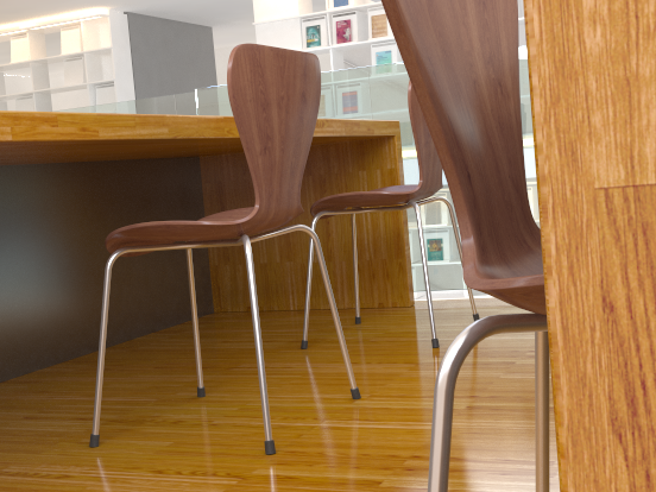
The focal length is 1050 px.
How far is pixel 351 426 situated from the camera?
1924 mm

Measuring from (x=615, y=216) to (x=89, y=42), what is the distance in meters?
11.2

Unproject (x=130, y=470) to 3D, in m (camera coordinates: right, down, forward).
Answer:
(-0.33, 0.37, 1.74)

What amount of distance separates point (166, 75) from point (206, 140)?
9.63m

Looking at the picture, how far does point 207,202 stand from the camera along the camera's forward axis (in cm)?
369

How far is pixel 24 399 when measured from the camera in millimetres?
2404

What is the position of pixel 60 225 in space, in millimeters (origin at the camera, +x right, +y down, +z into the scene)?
(-755, -59, 2922)

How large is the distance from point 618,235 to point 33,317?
2.67 meters

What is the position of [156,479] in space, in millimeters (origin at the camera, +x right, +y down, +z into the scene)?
(-274, 373, 1667)

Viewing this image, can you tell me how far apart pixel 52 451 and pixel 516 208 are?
52.5 inches

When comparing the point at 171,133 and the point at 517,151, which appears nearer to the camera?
the point at 517,151

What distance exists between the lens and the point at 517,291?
60 cm

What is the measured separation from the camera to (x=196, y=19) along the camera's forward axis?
1206cm

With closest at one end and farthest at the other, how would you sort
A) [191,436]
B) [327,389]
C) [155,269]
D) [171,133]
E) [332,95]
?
[191,436]
[171,133]
[327,389]
[155,269]
[332,95]

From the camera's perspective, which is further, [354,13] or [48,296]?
[354,13]

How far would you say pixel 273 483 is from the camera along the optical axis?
1.60 metres

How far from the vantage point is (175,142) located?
89.1 inches

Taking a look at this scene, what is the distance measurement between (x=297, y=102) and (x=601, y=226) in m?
1.71

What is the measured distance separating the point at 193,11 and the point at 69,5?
1.59 m

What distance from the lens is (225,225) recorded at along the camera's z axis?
1.81 metres

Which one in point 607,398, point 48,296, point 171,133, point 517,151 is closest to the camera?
point 607,398

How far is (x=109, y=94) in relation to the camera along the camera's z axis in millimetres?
10893

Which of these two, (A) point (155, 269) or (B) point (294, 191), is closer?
(B) point (294, 191)
